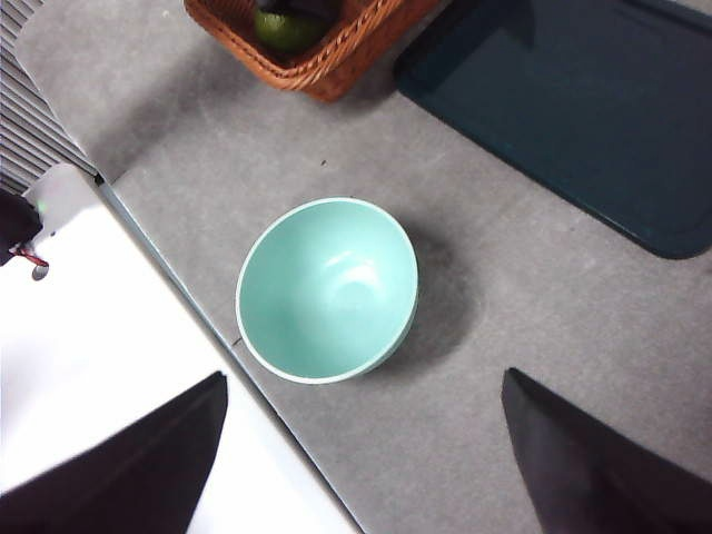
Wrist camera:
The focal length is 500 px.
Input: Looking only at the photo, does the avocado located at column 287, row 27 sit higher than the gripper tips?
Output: Yes.
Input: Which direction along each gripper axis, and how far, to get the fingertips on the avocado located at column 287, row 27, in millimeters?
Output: Left: 65 mm / up: 106 mm / forward: 365 mm.
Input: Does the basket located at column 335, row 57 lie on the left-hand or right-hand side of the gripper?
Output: Left.
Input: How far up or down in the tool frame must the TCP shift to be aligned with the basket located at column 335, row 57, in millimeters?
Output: Up: 81 mm.
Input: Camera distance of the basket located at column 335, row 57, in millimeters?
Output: 364 mm.
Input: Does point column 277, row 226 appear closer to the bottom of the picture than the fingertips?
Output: No.
